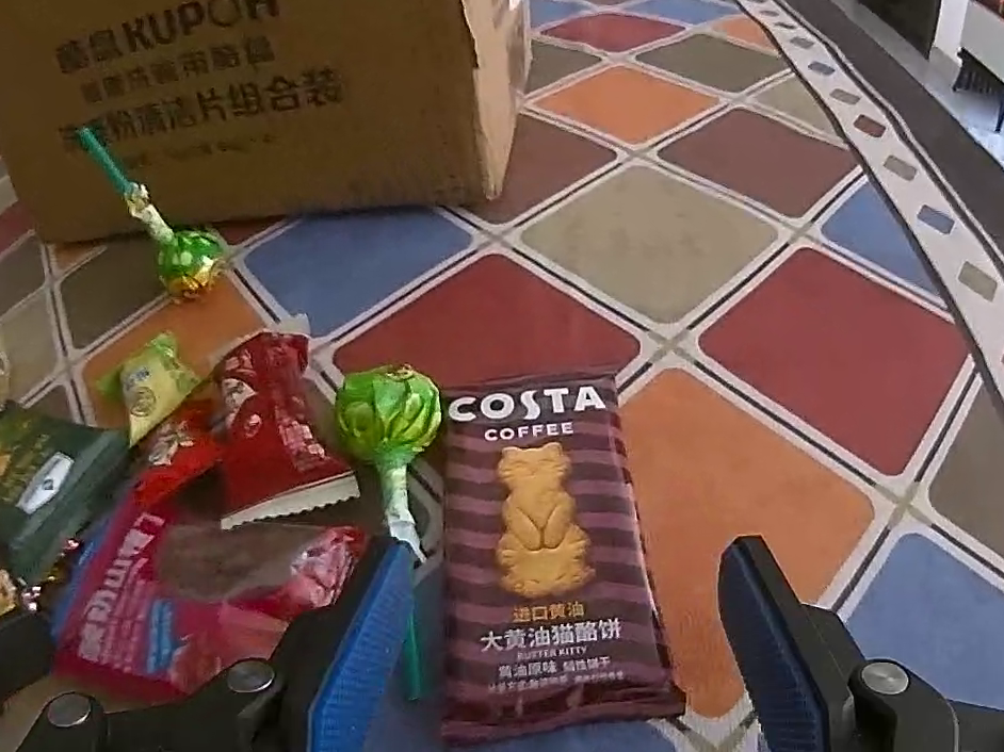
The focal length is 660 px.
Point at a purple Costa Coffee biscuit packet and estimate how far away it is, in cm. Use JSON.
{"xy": [553, 625], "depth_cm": 12.0}
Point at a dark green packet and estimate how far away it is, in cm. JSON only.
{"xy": [37, 476], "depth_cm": 13.4}
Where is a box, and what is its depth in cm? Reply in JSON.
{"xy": [280, 10], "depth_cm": 17.0}
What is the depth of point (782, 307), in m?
0.191
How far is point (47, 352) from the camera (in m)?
0.199
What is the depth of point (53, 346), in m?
0.201
